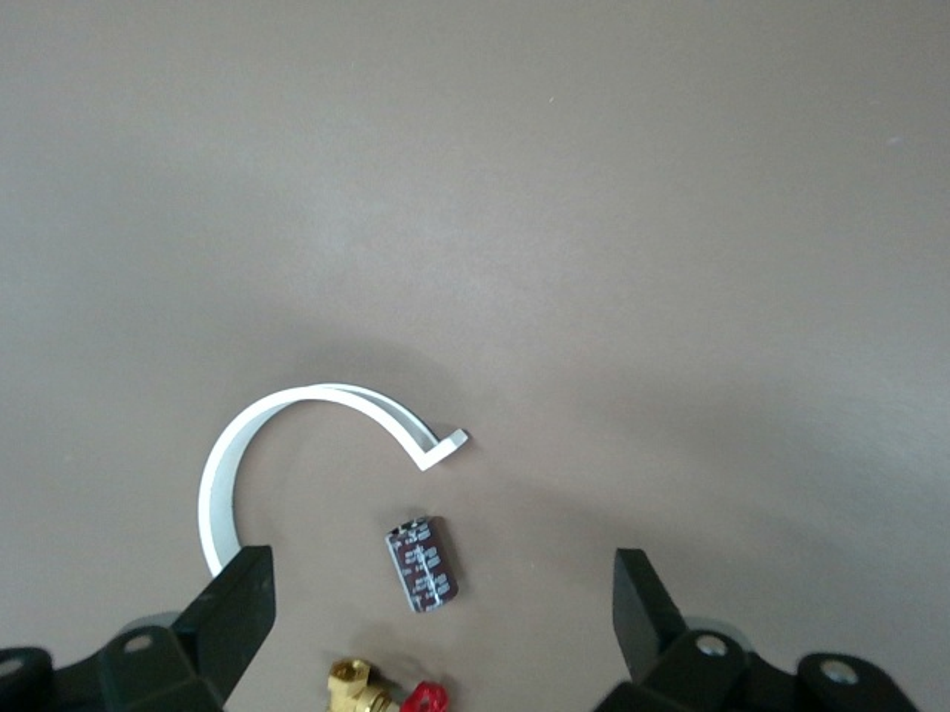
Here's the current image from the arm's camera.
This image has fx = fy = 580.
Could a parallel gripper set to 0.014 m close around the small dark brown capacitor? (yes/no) No
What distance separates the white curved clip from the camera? 0.353 m
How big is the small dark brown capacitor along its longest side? 0.049 m
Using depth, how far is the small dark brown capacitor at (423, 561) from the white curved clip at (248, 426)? 0.135 m
